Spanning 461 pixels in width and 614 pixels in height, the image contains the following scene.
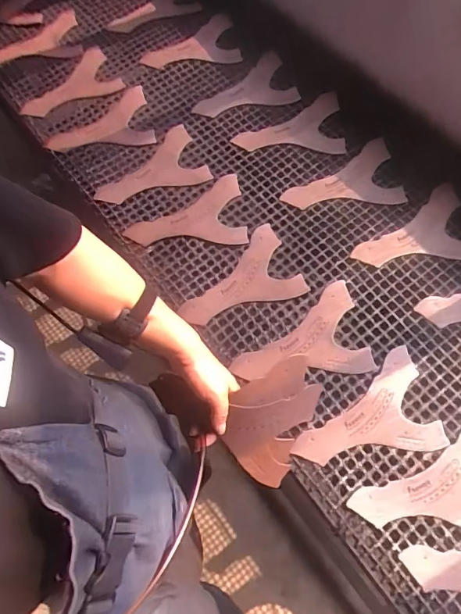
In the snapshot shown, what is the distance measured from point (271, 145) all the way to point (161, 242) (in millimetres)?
295

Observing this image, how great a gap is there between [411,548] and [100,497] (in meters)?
0.456

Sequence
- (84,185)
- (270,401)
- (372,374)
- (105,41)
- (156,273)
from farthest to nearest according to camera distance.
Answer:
(105,41) → (84,185) → (156,273) → (372,374) → (270,401)

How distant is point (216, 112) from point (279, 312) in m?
0.463

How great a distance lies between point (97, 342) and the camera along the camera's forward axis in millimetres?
537

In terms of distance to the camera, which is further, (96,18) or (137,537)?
(96,18)

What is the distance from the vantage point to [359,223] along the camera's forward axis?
0.784 meters

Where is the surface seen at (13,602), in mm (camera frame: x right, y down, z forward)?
(-125, 171, 253)

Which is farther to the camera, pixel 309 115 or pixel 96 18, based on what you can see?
pixel 96 18

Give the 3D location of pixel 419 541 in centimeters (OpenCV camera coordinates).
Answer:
(25.5, 31.8, 59.2)

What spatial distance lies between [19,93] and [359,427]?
97.0 cm

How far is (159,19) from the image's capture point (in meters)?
1.018

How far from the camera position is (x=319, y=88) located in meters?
0.905

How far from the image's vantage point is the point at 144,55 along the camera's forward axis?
0.978 m

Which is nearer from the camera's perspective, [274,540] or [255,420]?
[255,420]

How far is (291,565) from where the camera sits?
119.6cm

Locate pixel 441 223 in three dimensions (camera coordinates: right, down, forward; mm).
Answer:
(376, -150, 782)

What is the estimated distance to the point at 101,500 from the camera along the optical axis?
35.0cm

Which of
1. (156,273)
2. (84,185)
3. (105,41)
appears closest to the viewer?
(156,273)

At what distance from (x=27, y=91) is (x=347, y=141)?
0.694m

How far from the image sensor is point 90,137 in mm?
900

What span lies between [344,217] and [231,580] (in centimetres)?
102.6

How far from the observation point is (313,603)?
115.7 cm
